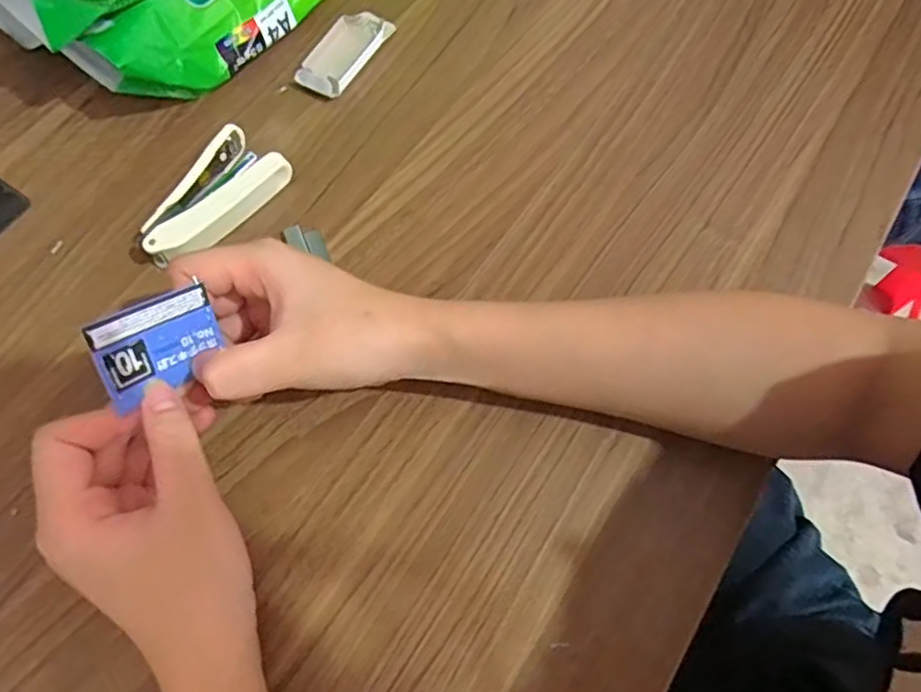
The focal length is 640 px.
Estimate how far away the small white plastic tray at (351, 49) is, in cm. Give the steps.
Endpoints: (374, 14), (309, 90)
True size ≈ 6.6 cm
Size in pixels = √((374 − 309)² + (90 − 14)²) = 100 px
Depth = focal length × true size / size in pixels = 640 × 6.6 / 100 = 42.2 cm
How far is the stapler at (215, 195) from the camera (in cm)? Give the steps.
Endpoints: (269, 152), (162, 267)
True size ≈ 9.0 cm
Size in pixels = √((269 − 162)² + (267 − 152)²) = 157 px
Depth = focal length × true size / size in pixels = 640 × 9.0 / 157 = 36.7 cm
